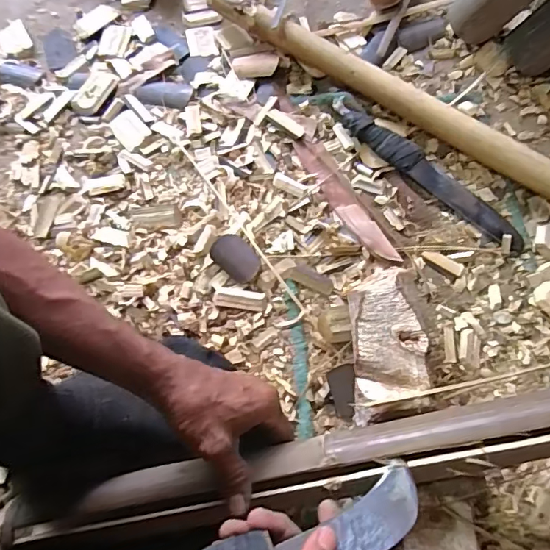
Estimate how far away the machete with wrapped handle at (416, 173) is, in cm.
57.5
